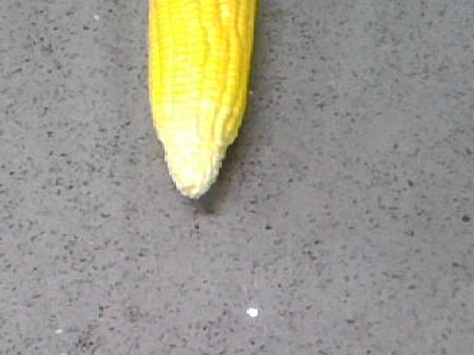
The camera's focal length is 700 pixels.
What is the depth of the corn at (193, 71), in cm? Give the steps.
Actual size ~ 4.2 cm
Endpoints: (149, 71), (248, 71)
Size in the image = 248 - 149 = 99 px
Distance = focal length * actual size / size in the image = 700 * 4.2 / 99 = 29.7 cm
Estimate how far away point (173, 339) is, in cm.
27.4
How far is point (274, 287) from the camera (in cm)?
28.5
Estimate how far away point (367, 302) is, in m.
0.280
